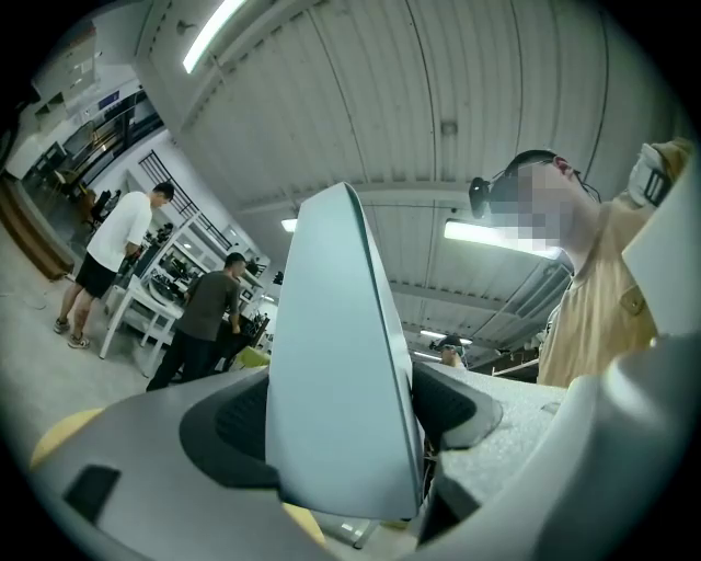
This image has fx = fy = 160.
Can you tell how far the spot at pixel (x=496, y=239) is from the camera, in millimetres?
Around 1330 millimetres.

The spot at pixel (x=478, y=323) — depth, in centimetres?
Around 340.1 centimetres.

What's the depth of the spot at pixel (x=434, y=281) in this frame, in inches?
Around 114.4 inches.

